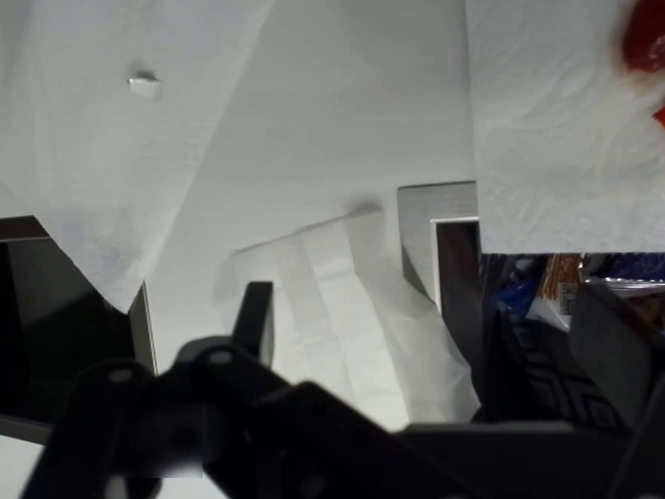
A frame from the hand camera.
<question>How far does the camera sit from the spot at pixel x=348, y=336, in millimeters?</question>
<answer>298 mm.</answer>
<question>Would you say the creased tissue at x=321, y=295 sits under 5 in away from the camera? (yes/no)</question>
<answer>No.</answer>
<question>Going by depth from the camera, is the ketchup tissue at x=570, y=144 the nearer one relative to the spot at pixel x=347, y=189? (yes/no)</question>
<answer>Yes.</answer>
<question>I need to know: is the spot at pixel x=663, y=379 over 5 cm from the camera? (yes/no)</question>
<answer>Yes.</answer>
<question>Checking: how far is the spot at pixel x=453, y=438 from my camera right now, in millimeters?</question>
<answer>95 mm.</answer>
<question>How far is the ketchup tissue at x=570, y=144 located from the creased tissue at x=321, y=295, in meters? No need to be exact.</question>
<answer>0.14 m.</answer>
